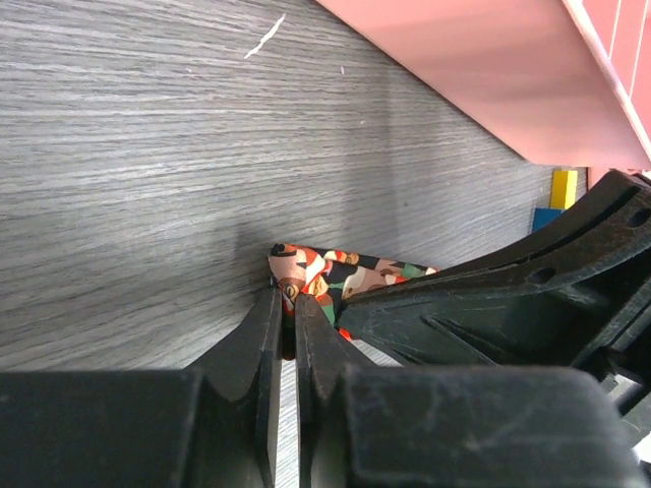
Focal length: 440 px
Please report the distance between the lens and pixel (x=631, y=60). No need to be exact.

276mm

Please report the distance between the lens and pixel (x=586, y=103). No need to be exact.

204mm

Please report the distance between the lens and pixel (x=343, y=393). No need to be exact.

40mm

